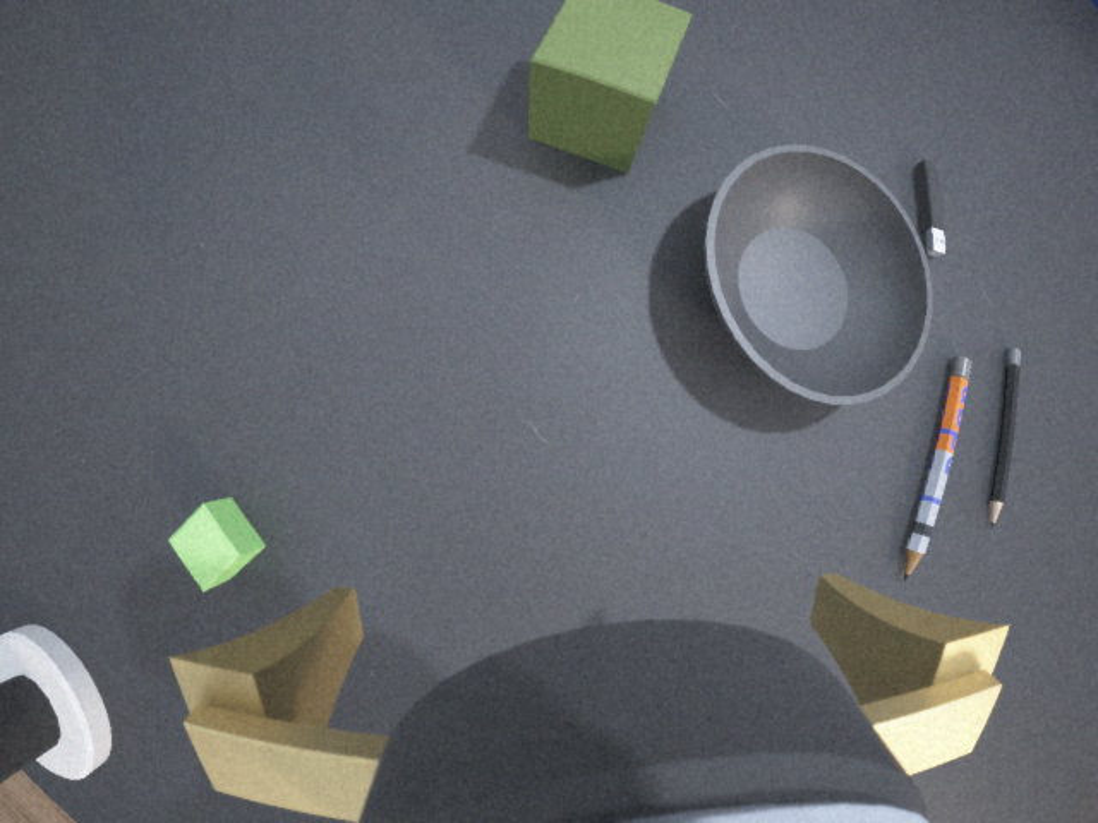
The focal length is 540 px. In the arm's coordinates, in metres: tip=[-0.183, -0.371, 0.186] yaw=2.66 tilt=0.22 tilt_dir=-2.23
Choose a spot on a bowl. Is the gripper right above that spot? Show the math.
Bowl: at (817, 275)
Spot straight below the gripper: (563, 536)
Offset right in the picture ~ 0.110 m
Offset up in the picture ~ 0.105 m
Picture right, in the arm's axes = (cos(yaw), sin(yaw)) = (cos(2.66), sin(2.66)) = (-0.886, 0.463)
Picture up, in the arm's axes = (-sin(yaw), cos(yaw)) = (-0.463, -0.886)
Move = offset right * picture right + offset up * picture up = 0.110 * (-0.886, 0.463) + 0.105 * (-0.463, -0.886) = (-0.146, -0.042) m
Goal = tip + move = (-0.183, -0.371) + (-0.146, -0.042) = (-0.329, -0.413) m
Distance to move = sqrt((-0.146)**2 + (-0.042)**2) = 0.152 m
Lined up (within 0.02 m)? 0.152 >= 0.02, so no
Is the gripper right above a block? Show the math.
Block: at (217, 542)
Spot straight below the gripper: (563, 536)
Offset right in the picture ~ -0.131 m
Offset up in the picture ~ -0.001 m
Picture right, in the arm's axes = (cos(yaw), sin(yaw)) = (cos(2.66), sin(2.66)) = (-0.886, 0.463)
Picture up, in the arm's axes = (-sin(yaw), cos(yaw)) = (-0.463, -0.886)
Move = offset right * picture right + offset up * picture up = -0.131 * (-0.886, 0.463) + (-0.001) * (-0.463, -0.886) = (0.117, -0.060) m
Goal = tip + move = (-0.183, -0.371) + (0.117, -0.060) = (-0.066, -0.431) m
Distance to move = sqrt(0.117**2 + (-0.060)**2) = 0.131 m
Lined up (within 0.02 m)? 0.131 >= 0.02, so no
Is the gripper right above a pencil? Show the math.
Pencil: at (939, 463)
Spot straight below the gripper: (563, 536)
Offset right in the picture ~ 0.173 m
Offset up in the picture ~ 0.021 m
Picture right, in the arm's axes = (cos(yaw), sin(yaw)) = (cos(2.66), sin(2.66)) = (-0.886, 0.463)
Picture up, in the arm's axes = (-sin(yaw), cos(yaw)) = (-0.463, -0.886)
Move = offset right * picture right + offset up * picture up = 0.173 * (-0.886, 0.463) + 0.021 * (-0.463, -0.886) = (-0.163, 0.061) m
Goal = tip + move = (-0.183, -0.371) + (-0.163, 0.061) = (-0.346, -0.310) m
Distance to move = sqrt((-0.163)**2 + 0.061**2) = 0.174 m
Lined up (within 0.02 m)? 0.174 >= 0.02, so no
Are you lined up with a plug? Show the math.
Plug: at (930, 206)
Spot straight below the gripper: (563, 536)
Offset right in the picture ~ 0.182 m
Offset up in the picture ~ 0.146 m
Picture right, in the arm's axes = (cos(yaw), sin(yaw)) = (cos(2.66), sin(2.66)) = (-0.886, 0.463)
Picture up, in the arm's axes = (-sin(yaw), cos(yaw)) = (-0.463, -0.886)
Move = offset right * picture right + offset up * picture up = 0.182 * (-0.886, 0.463) + 0.146 * (-0.463, -0.886) = (-0.229, -0.045) m
Goal = tip + move = (-0.183, -0.371) + (-0.229, -0.045) = (-0.412, -0.416) m
Distance to move = sqrt((-0.229)**2 + (-0.045)**2) = 0.233 m
Lined up (within 0.02 m)? 0.233 >= 0.02, so no
